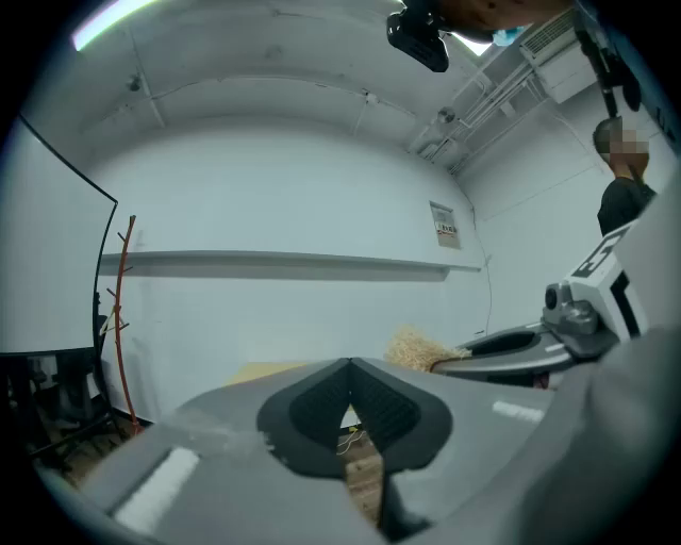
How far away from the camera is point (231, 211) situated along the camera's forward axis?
0.91 m

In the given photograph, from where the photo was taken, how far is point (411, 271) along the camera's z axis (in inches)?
54.83

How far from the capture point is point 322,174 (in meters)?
1.16

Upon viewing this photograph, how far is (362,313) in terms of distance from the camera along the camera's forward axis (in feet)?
3.90

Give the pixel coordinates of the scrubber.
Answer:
(420, 347)

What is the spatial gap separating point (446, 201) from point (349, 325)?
1750mm

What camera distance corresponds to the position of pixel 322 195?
1125 mm

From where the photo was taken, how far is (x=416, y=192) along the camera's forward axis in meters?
1.45

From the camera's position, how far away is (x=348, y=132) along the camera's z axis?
1366 mm

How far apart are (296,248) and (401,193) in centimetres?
111.7

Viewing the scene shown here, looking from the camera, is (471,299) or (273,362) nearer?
(273,362)

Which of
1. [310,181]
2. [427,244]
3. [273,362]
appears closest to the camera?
[273,362]

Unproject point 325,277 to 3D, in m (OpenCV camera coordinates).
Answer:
(-0.126, 0.018, 1.161)

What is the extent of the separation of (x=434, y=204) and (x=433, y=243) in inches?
19.28

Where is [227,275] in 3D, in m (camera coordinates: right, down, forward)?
(-0.788, 0.002, 0.964)

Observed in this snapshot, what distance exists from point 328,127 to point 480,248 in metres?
2.25

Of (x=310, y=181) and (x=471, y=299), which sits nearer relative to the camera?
(x=310, y=181)

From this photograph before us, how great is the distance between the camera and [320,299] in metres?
1.12
